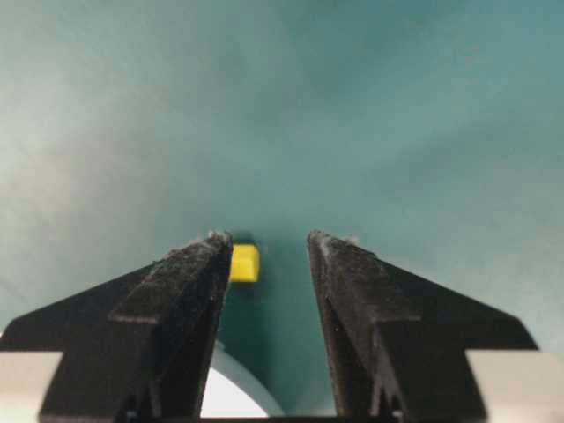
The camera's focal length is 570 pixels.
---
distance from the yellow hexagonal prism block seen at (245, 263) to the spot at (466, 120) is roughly 10 centimeters
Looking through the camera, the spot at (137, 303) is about 9 centimeters away.
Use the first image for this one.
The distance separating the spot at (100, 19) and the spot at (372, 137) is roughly 11 centimeters.
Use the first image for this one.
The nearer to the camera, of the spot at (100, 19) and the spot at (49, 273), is the spot at (100, 19).
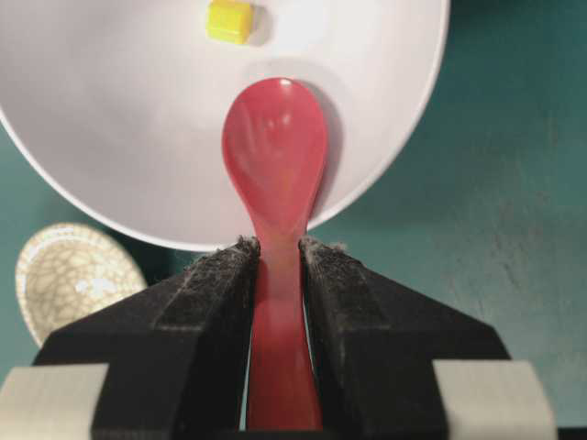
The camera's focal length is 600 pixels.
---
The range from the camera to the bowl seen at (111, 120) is 22 centimeters.
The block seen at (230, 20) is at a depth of 21 centimeters.
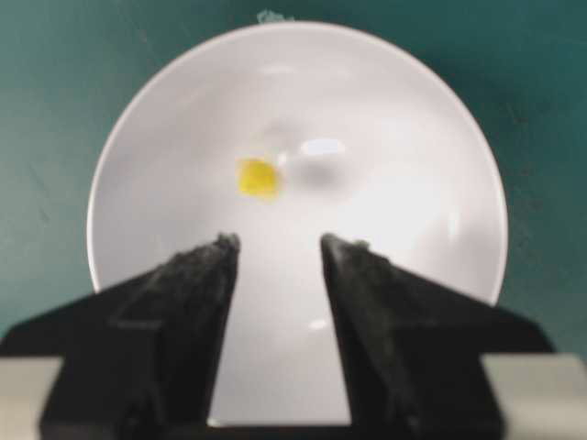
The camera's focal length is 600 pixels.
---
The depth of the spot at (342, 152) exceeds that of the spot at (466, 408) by 19 centimeters.
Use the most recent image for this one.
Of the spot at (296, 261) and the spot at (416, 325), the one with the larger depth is the spot at (296, 261).
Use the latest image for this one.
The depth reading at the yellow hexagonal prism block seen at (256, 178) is 27 centimeters.
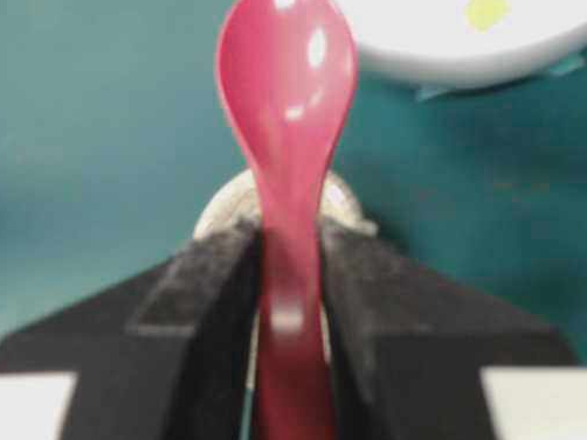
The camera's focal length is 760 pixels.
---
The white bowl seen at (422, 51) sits 24 centimeters from the camera.
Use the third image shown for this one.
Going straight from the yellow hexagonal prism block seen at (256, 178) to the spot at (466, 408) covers 20 centimeters.
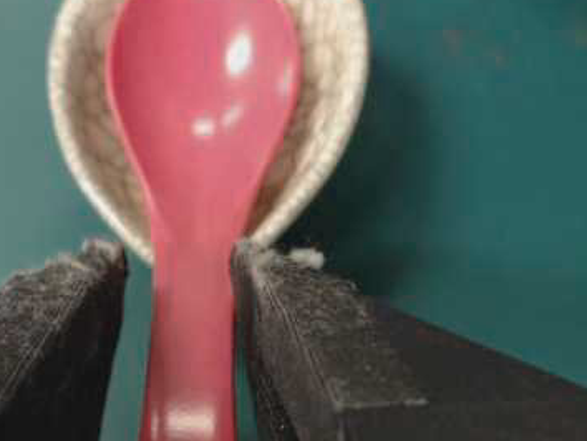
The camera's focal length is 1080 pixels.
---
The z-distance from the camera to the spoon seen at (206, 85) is 21 centimeters.
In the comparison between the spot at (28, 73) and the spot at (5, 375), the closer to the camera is the spot at (5, 375).
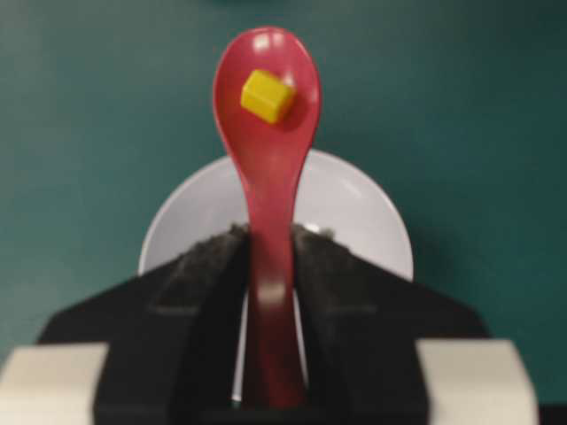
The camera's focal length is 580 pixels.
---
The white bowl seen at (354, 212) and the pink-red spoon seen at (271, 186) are 20 centimeters apart.
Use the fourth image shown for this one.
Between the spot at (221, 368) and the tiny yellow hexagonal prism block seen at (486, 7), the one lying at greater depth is the tiny yellow hexagonal prism block seen at (486, 7).
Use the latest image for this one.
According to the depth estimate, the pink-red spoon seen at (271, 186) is 16 centimeters from the camera.
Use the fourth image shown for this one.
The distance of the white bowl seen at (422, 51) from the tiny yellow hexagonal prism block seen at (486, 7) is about 8 centimeters.
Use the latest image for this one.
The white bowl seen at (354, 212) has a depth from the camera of 35 centimeters.
